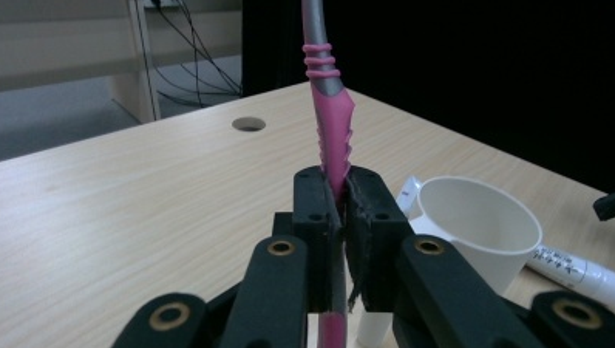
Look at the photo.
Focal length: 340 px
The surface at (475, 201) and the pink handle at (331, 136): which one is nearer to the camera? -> The pink handle at (331, 136).
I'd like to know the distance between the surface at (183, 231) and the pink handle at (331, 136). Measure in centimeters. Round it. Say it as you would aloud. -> Twenty-five centimetres.
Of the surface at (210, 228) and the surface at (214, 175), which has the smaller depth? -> The surface at (210, 228).
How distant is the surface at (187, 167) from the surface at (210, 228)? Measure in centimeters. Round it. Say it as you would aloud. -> Eleven centimetres.
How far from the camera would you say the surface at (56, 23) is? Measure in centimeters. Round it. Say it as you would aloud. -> One hundred twenty-four centimetres.
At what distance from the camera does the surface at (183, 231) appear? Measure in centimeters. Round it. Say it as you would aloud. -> Thirty-one centimetres.
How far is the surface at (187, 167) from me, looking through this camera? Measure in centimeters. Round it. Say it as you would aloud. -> Thirty-nine centimetres.
